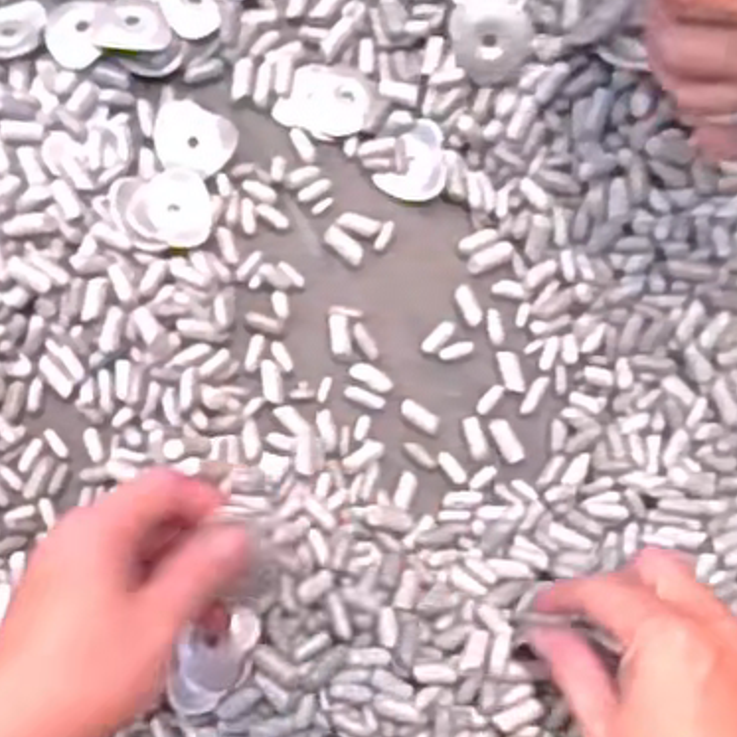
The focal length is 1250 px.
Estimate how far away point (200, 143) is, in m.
0.56
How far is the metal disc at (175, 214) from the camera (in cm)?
55.4
